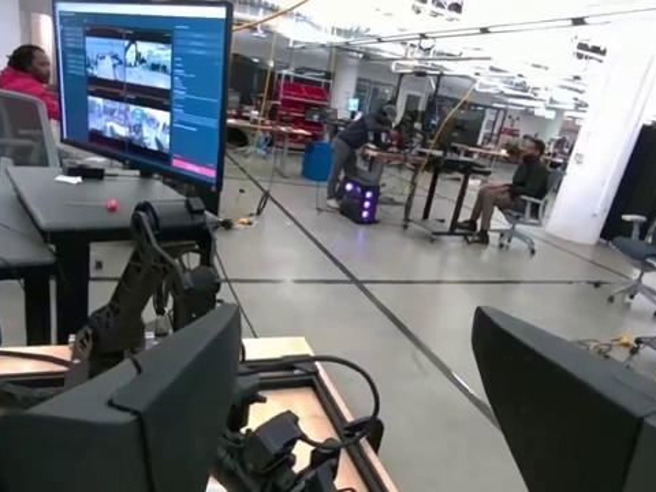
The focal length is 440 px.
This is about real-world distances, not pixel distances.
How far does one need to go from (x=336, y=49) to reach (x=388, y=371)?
4.34 meters

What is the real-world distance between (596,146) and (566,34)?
4.404 feet

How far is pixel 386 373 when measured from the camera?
2.52 meters

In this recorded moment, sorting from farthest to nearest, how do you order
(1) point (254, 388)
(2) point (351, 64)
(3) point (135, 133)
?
(2) point (351, 64), (3) point (135, 133), (1) point (254, 388)

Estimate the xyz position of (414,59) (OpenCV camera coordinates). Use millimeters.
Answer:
(1071, -2308, 5505)

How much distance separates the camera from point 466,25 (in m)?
5.26

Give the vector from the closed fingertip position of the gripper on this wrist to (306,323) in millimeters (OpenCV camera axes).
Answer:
(-147, 484, 2772)

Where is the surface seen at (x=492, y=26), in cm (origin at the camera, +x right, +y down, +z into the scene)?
(191.1, -254.8, 517.6)

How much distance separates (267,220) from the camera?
4.75m

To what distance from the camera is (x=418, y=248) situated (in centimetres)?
483.3

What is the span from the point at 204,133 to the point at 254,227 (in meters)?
3.44

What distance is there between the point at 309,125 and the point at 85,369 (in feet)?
17.50

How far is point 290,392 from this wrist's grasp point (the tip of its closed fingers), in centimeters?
76.9

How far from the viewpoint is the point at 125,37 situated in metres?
1.13

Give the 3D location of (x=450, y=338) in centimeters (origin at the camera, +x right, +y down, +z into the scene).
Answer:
(84.1, 63.7, 307.5)

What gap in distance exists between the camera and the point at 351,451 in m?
0.71

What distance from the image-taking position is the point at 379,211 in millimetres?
5851

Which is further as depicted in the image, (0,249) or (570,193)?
(570,193)

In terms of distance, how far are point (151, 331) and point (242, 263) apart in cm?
293.4

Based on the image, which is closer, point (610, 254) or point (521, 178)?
point (521, 178)

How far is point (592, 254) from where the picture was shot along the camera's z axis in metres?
5.73

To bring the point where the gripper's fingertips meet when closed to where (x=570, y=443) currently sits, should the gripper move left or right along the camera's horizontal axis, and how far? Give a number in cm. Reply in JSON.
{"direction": "right", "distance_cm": 3.2}

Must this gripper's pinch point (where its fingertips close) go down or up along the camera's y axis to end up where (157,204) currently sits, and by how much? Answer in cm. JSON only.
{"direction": "up", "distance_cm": 6.8}

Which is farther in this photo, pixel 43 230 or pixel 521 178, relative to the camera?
pixel 521 178

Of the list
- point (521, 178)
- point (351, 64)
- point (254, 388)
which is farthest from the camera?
point (351, 64)

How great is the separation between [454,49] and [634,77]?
77.67 inches

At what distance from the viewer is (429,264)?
441.9 centimetres
